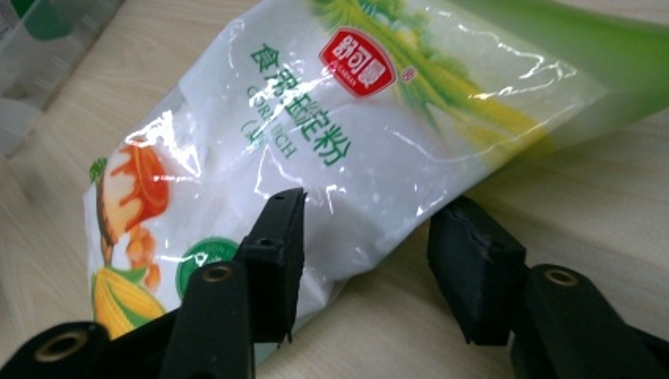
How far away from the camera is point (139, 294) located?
0.458ft

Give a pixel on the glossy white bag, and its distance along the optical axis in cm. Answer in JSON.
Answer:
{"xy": [332, 149], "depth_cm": 10.6}

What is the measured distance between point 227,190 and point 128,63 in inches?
9.27

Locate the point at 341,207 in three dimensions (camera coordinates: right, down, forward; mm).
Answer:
(2, 5, 99)

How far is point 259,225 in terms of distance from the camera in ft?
0.265

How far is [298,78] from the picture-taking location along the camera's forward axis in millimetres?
129

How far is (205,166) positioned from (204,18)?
6.77 inches

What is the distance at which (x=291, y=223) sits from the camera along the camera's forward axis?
82 mm

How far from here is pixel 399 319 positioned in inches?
4.60

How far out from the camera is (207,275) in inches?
2.68

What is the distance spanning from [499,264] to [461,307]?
17 millimetres

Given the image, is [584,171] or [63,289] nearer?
[584,171]

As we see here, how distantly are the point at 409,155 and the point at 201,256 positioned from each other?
0.086m

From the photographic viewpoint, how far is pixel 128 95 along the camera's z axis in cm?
27.2

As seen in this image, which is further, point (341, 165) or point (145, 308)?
point (145, 308)

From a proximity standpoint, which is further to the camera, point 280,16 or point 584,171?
point 280,16

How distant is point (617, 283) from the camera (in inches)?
3.72

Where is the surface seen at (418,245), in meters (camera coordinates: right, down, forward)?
(0.031, 0.020, 0.124)
